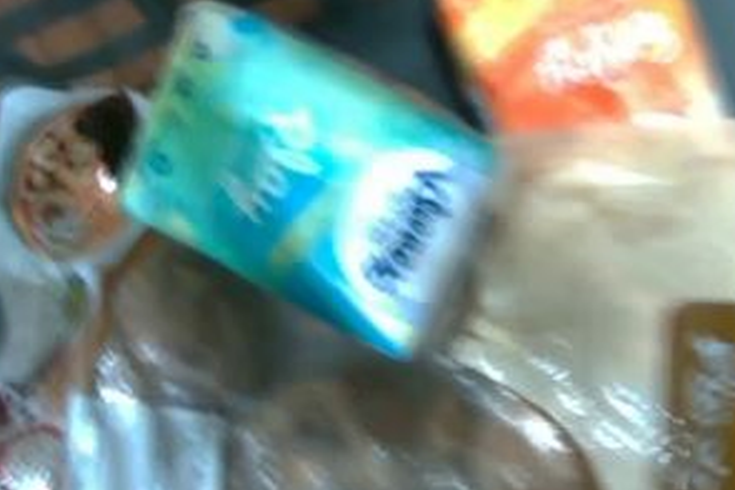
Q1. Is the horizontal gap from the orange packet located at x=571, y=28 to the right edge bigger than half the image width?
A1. no

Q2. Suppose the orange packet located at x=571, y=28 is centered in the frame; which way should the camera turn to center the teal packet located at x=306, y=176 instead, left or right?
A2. left

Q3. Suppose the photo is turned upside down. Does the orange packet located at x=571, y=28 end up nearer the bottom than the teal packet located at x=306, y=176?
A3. yes

